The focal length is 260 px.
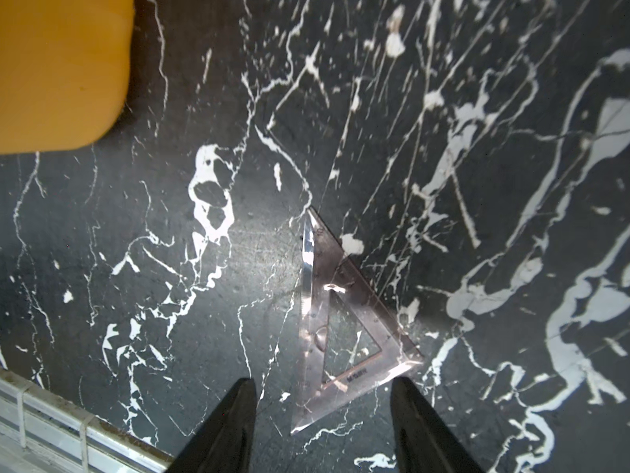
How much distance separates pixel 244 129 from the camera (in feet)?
0.390

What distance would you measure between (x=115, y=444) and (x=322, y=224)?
0.747ft

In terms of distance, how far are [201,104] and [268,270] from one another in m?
0.077

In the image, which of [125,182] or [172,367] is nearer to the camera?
[125,182]

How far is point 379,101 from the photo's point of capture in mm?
103

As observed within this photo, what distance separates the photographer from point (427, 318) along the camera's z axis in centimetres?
11.9

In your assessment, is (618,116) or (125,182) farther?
(125,182)

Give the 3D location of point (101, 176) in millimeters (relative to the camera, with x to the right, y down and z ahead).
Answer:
(-112, -29, 143)

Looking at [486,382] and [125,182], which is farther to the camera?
[125,182]

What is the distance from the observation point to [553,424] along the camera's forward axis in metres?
0.117

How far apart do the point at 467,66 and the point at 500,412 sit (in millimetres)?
142

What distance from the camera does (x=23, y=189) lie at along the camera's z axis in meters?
0.159

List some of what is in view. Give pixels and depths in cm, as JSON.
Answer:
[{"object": "set square", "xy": [312, 295], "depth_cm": 13.0}]

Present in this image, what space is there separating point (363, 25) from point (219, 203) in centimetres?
9.2

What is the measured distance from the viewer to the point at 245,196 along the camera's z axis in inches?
4.97

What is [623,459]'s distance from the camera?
4.44 inches

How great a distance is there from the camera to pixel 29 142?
0.109 m

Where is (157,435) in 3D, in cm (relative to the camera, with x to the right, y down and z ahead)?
(-10.9, 12.9, 18.6)
